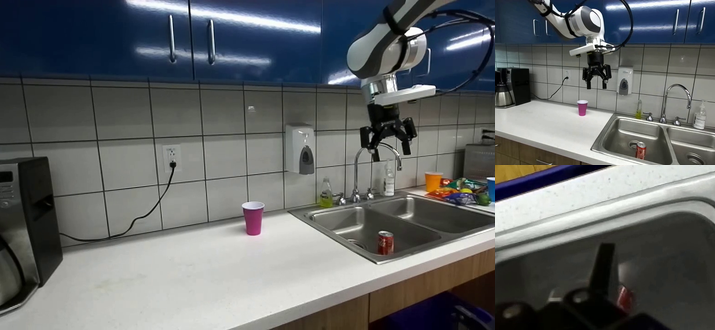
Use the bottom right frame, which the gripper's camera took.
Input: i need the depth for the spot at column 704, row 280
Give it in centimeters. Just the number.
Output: 64.2
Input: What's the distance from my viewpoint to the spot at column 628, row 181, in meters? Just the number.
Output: 0.488
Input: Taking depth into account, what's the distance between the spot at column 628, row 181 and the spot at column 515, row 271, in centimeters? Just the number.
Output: 27.7
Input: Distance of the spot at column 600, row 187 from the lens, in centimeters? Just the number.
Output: 50.1
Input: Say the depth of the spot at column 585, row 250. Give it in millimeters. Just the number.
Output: 674
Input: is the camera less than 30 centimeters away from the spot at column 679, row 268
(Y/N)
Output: N.
